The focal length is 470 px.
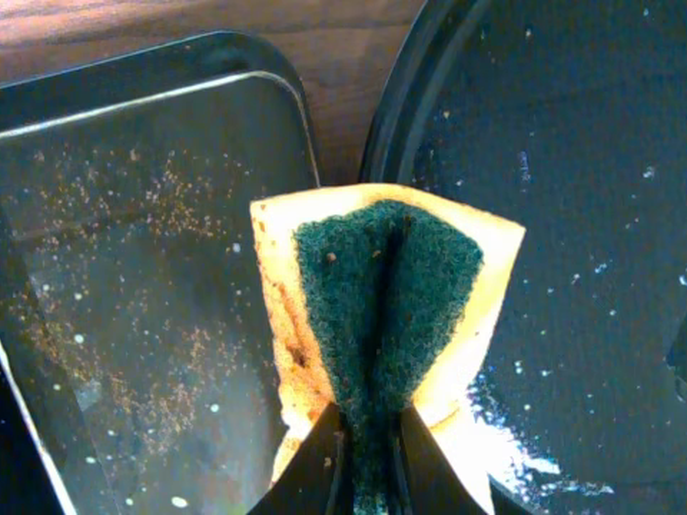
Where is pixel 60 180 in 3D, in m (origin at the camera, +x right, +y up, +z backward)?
(-0.122, 0.033, -0.207)

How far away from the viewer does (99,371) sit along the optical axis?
0.23 m

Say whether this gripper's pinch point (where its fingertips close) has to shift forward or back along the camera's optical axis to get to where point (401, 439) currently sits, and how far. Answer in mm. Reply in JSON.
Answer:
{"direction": "back", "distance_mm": 22}

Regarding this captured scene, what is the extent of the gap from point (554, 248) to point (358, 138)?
9.3cm

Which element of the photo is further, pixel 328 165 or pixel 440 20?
pixel 328 165

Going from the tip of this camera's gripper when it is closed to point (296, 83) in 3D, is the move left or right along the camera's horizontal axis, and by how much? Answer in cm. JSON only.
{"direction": "left", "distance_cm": 2.3}

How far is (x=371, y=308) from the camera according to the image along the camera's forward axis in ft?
0.28

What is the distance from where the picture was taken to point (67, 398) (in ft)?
0.77

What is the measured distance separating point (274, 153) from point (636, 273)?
160 millimetres

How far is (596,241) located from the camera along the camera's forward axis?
7.29 inches

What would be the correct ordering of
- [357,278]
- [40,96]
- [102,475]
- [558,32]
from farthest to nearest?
[102,475] → [40,96] → [558,32] → [357,278]

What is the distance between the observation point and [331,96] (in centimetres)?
18.9

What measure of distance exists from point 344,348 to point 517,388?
148mm

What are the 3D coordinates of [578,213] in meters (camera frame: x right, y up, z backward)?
(0.096, 0.018, -0.183)

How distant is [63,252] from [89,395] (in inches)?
2.82

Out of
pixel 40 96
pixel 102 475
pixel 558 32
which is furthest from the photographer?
pixel 102 475

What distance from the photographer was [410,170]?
183 millimetres

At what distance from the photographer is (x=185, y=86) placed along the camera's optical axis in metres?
0.19

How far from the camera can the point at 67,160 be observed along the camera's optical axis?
0.20 meters

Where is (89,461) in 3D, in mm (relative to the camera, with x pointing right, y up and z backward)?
(-129, -104, -242)

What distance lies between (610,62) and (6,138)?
248 millimetres

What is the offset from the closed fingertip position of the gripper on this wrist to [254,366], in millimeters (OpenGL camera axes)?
(-47, -18, -127)

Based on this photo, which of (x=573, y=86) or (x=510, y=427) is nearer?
(x=573, y=86)

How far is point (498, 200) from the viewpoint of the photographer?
0.605 feet

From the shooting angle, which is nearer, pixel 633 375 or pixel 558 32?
pixel 558 32

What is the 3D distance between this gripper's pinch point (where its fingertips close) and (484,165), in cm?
12.3

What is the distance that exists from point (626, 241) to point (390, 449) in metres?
0.15
